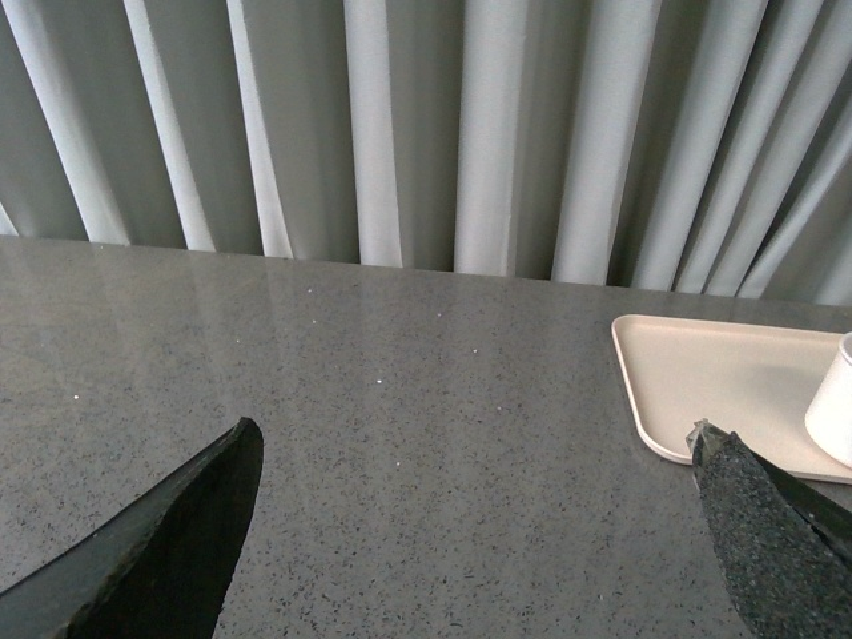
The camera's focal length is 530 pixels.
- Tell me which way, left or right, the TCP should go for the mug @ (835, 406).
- Right.
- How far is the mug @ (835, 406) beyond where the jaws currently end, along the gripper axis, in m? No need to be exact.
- 0.24 metres.
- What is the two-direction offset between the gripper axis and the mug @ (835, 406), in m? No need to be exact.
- Right by 0.30 metres; down by 0.18 metres.
